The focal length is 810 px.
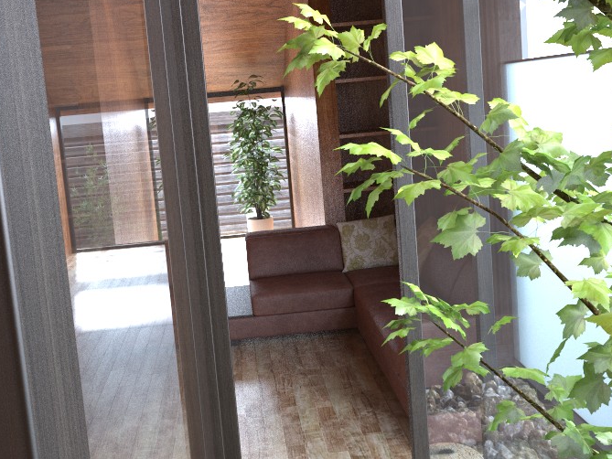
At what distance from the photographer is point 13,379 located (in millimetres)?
186

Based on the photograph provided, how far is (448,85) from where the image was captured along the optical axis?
2257 millimetres

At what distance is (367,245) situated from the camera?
5285 mm

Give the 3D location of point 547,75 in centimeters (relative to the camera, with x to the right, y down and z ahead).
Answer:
(67, -43, 228)

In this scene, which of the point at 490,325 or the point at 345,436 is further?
the point at 345,436

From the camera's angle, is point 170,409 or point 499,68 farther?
point 499,68

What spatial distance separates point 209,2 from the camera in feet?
23.0

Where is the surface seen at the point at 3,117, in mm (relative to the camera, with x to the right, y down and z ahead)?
(-71, -26, 186)

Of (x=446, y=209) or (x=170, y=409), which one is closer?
(x=170, y=409)

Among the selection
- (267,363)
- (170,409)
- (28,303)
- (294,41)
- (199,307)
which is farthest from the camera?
(267,363)

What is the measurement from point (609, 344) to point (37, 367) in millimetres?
1323

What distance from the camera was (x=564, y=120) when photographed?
7.56 ft

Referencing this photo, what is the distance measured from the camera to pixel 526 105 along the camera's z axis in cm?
229

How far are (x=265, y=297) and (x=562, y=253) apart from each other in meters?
2.68

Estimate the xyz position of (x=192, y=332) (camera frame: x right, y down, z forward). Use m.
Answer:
(-0.26, 0.23, 1.82)

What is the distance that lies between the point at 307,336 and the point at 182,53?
122 inches

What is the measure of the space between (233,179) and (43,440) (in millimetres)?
8425

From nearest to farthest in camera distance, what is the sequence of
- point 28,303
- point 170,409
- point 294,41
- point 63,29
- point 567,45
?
point 28,303, point 63,29, point 170,409, point 567,45, point 294,41

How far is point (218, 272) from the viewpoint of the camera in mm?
2250

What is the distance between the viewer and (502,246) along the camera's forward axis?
1.23 metres

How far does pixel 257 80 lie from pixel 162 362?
276 inches

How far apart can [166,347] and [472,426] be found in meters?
1.45

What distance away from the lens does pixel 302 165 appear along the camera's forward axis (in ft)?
23.2
